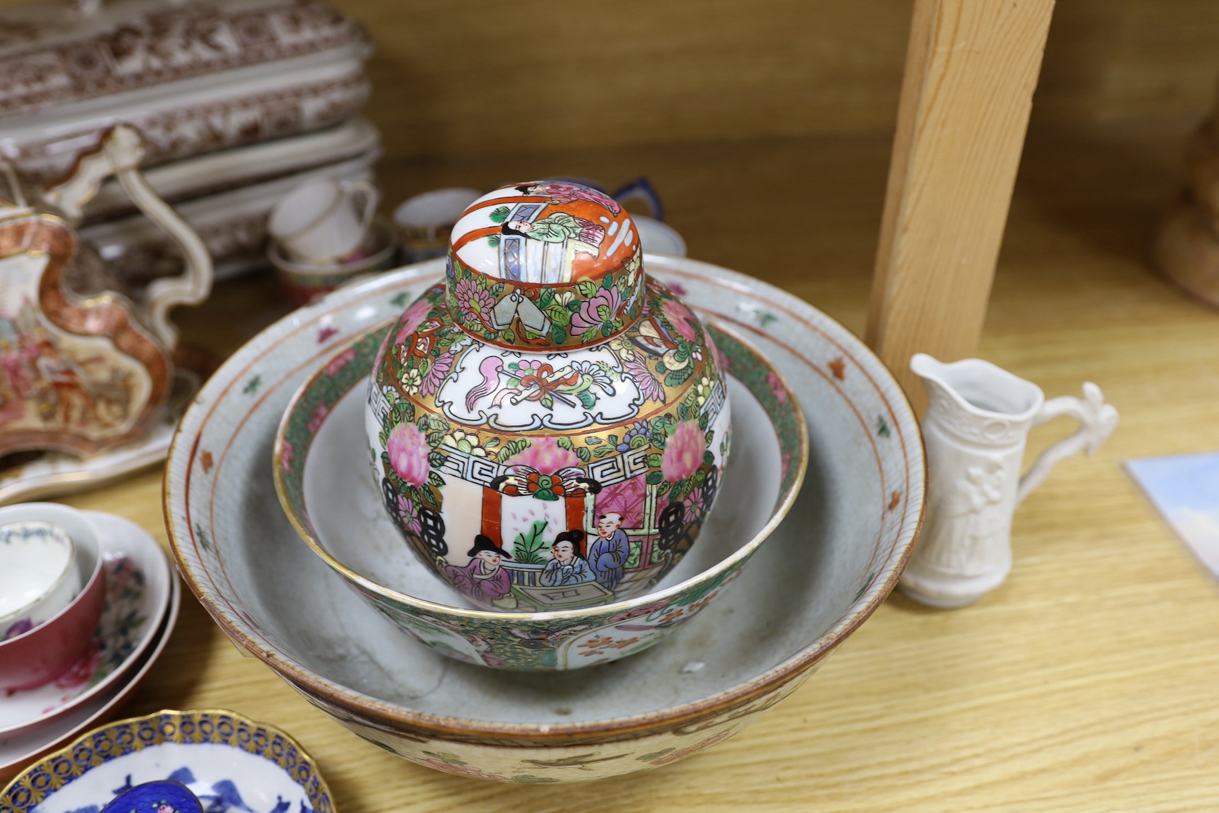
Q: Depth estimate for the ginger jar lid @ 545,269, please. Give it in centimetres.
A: ~46.5 cm
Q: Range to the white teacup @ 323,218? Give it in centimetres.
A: ~75.5 cm
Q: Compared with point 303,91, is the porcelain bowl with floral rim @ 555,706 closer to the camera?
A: yes
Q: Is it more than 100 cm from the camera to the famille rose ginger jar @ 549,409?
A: no
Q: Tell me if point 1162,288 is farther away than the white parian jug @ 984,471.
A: yes
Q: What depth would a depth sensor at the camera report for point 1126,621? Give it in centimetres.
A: ~60.6 cm
